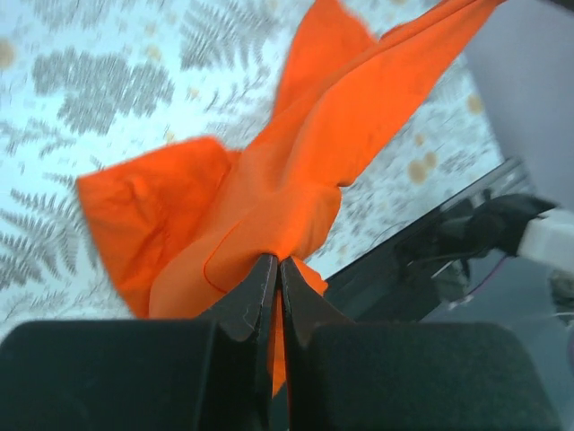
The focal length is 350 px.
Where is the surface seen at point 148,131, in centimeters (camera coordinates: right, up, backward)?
(-13.9, 9.2, -37.1)

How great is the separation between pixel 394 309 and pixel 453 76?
16.89 inches

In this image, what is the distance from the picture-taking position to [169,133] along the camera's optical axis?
382mm

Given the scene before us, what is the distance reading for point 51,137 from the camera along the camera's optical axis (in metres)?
0.330

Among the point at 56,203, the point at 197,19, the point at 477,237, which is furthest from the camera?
the point at 477,237

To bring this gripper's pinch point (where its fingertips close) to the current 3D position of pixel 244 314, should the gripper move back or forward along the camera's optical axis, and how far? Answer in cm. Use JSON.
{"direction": "back", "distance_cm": 6.7}

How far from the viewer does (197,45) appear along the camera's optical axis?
409 mm

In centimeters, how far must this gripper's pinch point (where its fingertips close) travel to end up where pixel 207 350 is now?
11.7

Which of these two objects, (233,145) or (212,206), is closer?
(212,206)

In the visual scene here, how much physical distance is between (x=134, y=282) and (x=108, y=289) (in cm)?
2.5

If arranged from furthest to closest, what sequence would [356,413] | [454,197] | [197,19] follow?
[454,197] → [197,19] → [356,413]

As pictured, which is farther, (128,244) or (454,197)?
(454,197)

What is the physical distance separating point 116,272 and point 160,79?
8.34 inches

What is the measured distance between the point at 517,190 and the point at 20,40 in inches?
30.98

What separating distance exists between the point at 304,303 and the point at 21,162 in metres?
0.339

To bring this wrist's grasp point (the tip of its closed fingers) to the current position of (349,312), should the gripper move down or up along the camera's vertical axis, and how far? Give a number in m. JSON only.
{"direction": "down", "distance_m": 0.104}

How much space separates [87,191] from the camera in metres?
0.328

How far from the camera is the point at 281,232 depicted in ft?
0.514

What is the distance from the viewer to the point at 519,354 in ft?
0.103

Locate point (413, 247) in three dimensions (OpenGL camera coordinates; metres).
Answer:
(0.199, -0.042, -0.520)

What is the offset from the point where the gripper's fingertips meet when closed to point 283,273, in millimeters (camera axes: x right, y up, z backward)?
(3, 0, 33)

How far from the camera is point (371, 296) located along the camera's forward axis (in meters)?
0.478

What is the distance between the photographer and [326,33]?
19.66 inches

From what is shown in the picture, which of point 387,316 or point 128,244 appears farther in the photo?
point 387,316

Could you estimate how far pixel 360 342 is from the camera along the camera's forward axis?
3.2 cm

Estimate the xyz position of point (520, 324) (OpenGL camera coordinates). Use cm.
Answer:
(42.9, -18.8, -62.0)

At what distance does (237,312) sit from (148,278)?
28.8 cm
